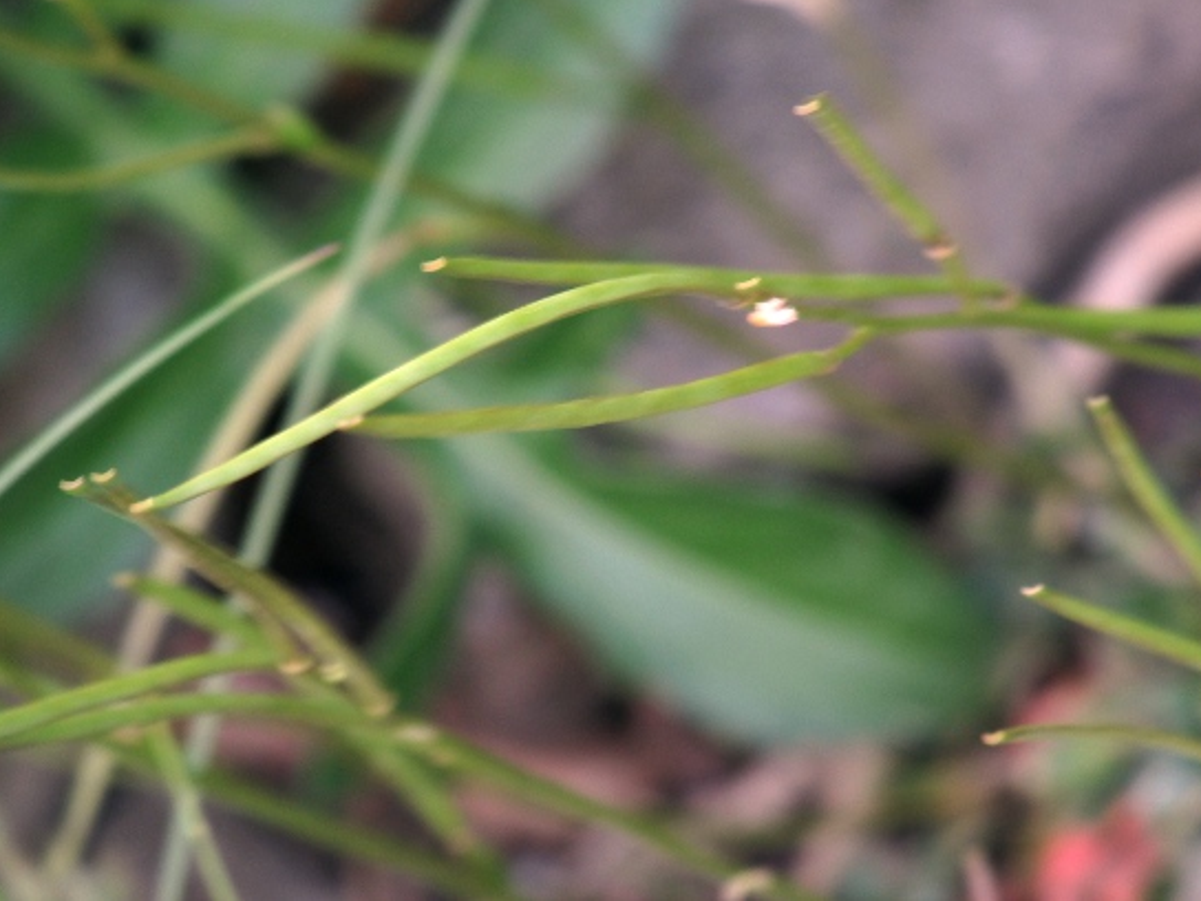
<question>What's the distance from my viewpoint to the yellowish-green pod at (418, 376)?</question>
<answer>116 mm</answer>
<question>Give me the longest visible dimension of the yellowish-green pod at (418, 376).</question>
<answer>30 mm</answer>
